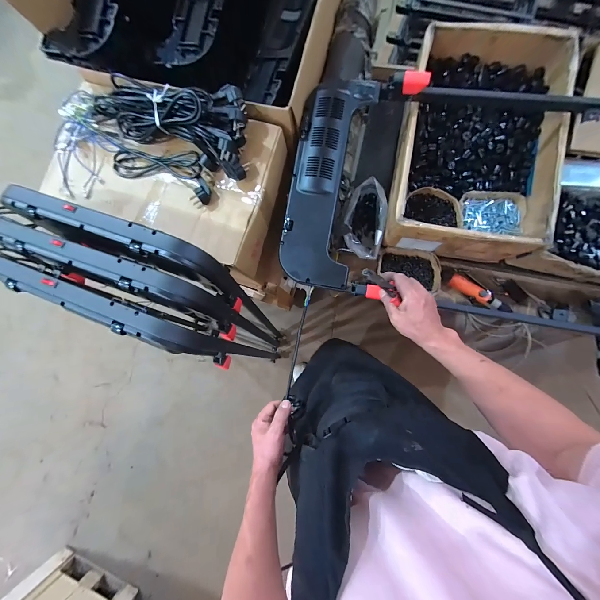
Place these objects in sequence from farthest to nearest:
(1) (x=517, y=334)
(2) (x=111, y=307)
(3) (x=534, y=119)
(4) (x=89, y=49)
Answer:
(1) (x=517, y=334)
(3) (x=534, y=119)
(4) (x=89, y=49)
(2) (x=111, y=307)

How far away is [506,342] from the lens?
52.60 inches

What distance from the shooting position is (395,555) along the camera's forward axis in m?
0.23

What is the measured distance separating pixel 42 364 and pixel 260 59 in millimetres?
2142

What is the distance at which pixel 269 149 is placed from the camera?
0.59 m

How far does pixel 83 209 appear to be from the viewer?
0.49 m

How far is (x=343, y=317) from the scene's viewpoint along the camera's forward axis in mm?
1474

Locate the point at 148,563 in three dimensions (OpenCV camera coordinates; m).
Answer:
(-0.878, 1.529, 1.501)

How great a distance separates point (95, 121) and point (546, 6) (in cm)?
230.2

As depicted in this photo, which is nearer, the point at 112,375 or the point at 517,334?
the point at 517,334

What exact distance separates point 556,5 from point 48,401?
3.73 m

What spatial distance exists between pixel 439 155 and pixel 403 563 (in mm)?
890

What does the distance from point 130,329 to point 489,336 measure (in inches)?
63.61

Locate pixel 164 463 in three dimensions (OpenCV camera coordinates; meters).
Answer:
(-0.858, 1.041, 1.646)

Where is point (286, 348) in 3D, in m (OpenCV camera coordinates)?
(-0.079, 0.276, 1.476)

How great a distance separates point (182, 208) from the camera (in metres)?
0.61

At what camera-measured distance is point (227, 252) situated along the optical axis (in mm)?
576

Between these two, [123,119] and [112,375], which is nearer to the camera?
[123,119]

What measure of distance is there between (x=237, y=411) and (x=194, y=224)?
144.5 centimetres

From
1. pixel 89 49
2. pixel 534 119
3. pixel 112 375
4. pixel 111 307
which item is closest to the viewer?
pixel 111 307

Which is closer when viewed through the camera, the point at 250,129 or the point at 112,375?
the point at 250,129

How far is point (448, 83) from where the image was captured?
2.351ft

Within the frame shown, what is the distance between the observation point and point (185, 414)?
168.5 centimetres
